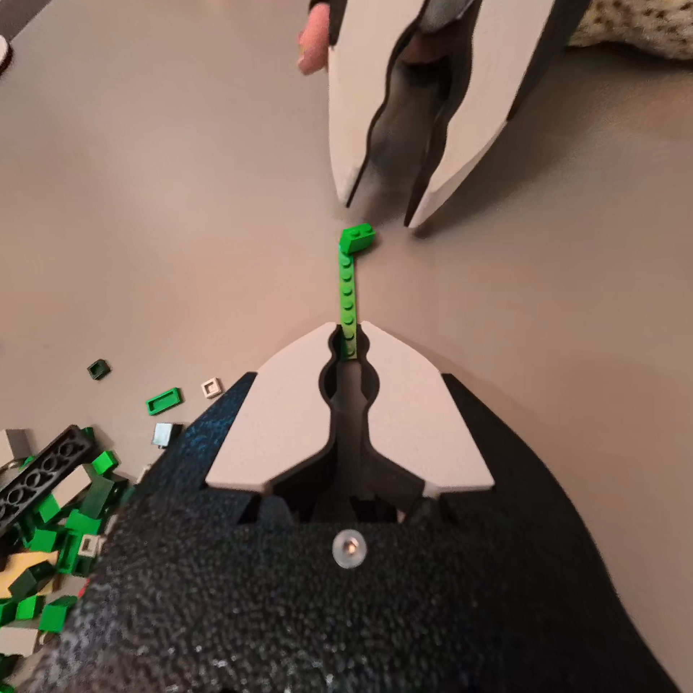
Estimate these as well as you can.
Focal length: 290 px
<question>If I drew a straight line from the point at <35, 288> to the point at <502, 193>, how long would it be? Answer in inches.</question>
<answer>10.7 inches</answer>
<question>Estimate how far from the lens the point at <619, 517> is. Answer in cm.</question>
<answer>11.7 centimetres</answer>
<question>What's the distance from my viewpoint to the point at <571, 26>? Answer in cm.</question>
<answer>10.9 centimetres</answer>
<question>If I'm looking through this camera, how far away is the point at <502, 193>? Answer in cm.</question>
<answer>16.2 centimetres</answer>
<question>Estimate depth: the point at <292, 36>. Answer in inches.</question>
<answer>8.3 inches</answer>
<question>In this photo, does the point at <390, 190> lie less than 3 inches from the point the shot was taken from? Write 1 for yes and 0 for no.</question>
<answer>0</answer>
